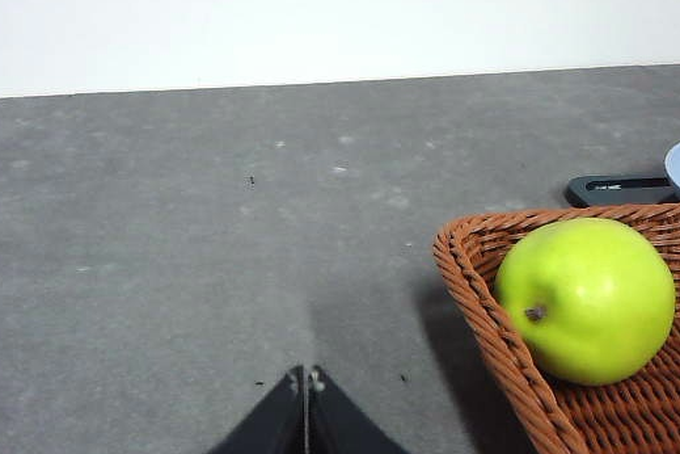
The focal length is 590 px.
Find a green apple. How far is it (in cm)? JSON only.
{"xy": [587, 301], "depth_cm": 23.6}
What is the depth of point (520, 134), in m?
0.58
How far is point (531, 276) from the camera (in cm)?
25.0
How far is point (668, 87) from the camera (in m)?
0.70
